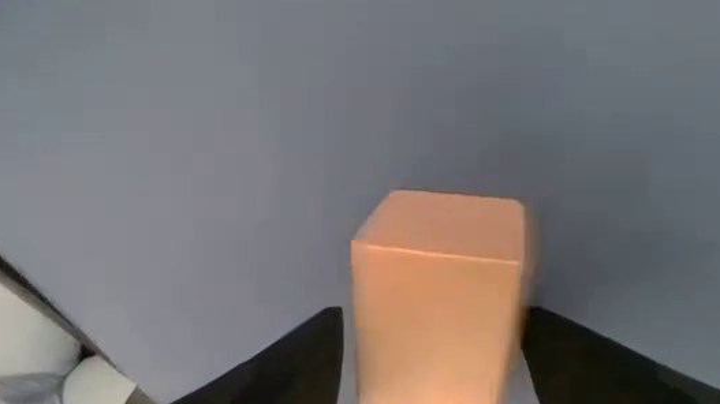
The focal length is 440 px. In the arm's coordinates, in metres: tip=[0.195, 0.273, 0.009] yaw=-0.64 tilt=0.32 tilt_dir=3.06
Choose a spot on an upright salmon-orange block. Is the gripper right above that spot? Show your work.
Upright salmon-orange block: pixel (440, 335)
Going straight down, the gripper lands at: (433, 322)
Gap right in the image ≈ 0.004 m
Gap up in the image ≈ 0.011 m (measured parallel to the ground, though from here the point appears below the landing spot)
Image right, in the arm's axes = (cos(yaw), sin(yaw)) = (cos(-0.64), sin(-0.64)) = (0.802, -0.597)
Image up, in the arm's axes = (-sin(yaw), cos(yaw)) = (0.597, 0.802)
Move = gap right × image right + gap up × image up = 0.004 × (0.802, -0.597) + 0.011 × (0.597, 0.802) = (0.010, 0.006) m
New position = tip + move = (0.195, 0.273) + (0.010, 0.006) = (0.205, 0.279) m
Distance to move = √(0.010² + 0.006²) = 0.012 m
Lined up (within 0.02 m)? 0.012 < 0.02, so yes
